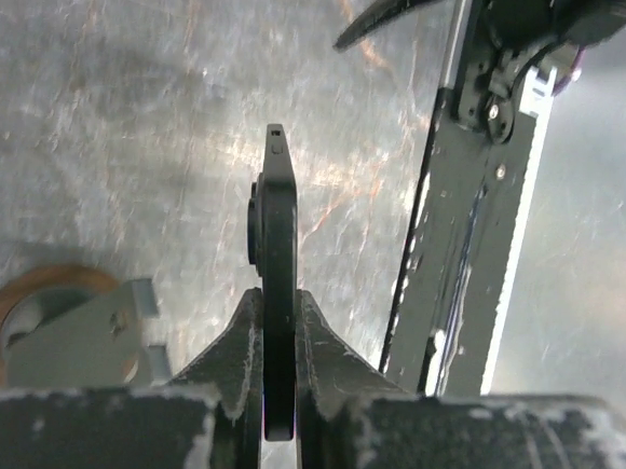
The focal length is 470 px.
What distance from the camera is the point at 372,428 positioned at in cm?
3.3

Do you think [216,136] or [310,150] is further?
[310,150]

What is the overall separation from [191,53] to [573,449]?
0.325 m

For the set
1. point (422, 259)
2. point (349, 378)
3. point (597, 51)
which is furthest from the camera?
point (597, 51)

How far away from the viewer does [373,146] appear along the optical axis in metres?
0.379

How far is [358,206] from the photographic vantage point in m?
0.377

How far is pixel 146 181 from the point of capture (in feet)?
0.997

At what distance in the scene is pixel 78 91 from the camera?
282 millimetres

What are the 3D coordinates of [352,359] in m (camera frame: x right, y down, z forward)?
(0.007, 0.024, 0.089)

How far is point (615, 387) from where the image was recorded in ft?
1.791

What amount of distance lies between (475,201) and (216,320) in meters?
0.255

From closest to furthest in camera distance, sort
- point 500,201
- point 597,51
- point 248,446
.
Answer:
1. point 248,446
2. point 500,201
3. point 597,51

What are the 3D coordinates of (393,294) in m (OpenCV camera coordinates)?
(0.068, 0.051, 0.400)

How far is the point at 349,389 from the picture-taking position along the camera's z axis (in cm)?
7.4

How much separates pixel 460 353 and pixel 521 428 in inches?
16.91

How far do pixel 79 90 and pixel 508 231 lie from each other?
37.9 centimetres

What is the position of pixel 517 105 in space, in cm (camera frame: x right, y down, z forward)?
(18.9, -12.0, 44.1)

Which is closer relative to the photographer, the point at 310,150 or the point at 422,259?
the point at 310,150

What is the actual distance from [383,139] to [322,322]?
292mm

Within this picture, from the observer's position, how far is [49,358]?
0.206 meters

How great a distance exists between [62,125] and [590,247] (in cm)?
50.8

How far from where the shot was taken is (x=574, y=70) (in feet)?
1.545

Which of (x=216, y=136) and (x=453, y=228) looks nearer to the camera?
(x=216, y=136)
